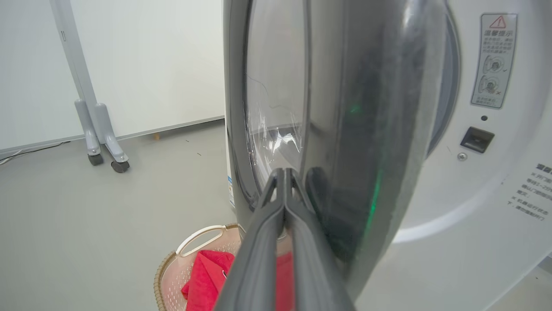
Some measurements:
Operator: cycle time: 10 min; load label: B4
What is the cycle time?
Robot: 10 min
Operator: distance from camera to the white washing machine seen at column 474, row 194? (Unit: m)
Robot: It's 0.210 m away.
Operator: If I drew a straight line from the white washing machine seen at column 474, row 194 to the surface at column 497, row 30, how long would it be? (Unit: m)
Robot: Looks like 0.150 m.
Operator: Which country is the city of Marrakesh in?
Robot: Marrakesh is in Morocco.
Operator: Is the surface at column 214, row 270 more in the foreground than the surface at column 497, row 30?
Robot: nope
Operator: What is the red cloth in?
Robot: A basket with a pale handle
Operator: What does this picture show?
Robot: A gripper is in front of the open door of a white washing machine, with a basket holding red cloth on the floor nearby.
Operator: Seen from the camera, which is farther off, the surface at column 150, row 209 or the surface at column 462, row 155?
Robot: The surface at column 150, row 209 is farther.
